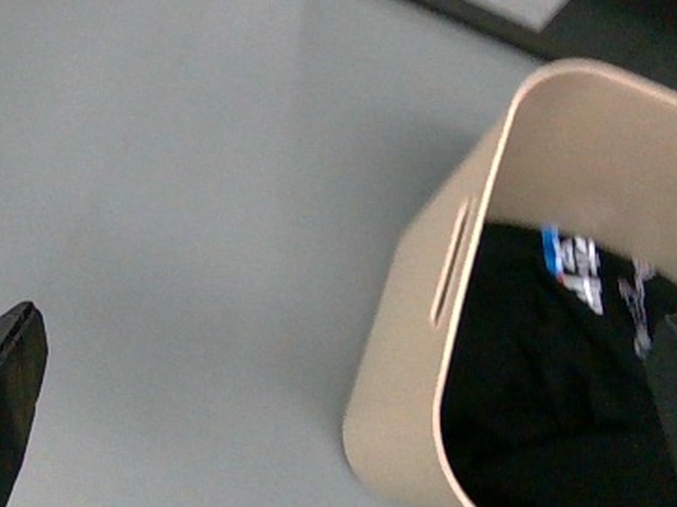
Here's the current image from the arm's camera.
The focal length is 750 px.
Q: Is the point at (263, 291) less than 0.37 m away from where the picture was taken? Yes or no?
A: no
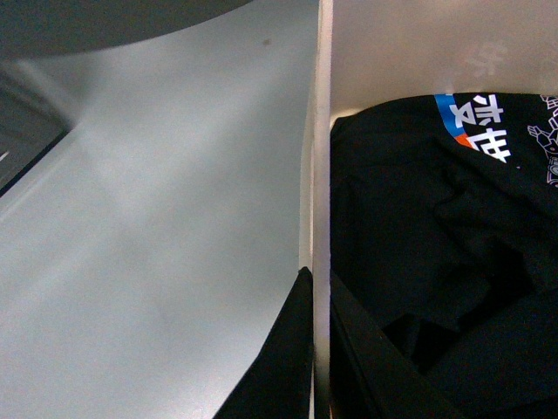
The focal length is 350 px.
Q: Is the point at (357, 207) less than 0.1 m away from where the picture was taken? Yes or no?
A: no
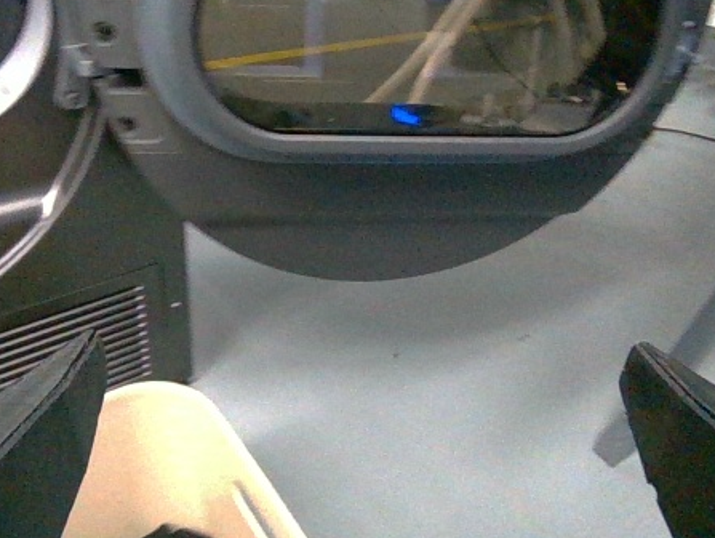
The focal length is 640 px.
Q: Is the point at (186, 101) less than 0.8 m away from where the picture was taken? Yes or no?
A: yes
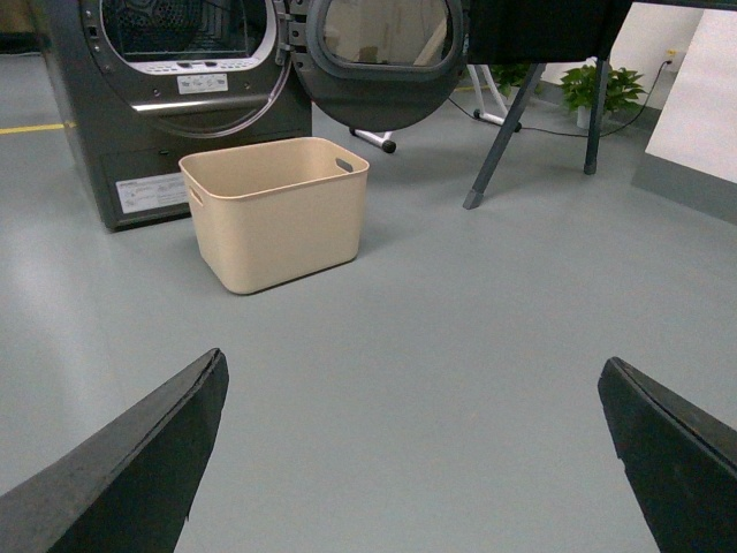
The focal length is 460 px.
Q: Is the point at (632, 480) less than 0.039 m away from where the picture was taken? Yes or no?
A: no
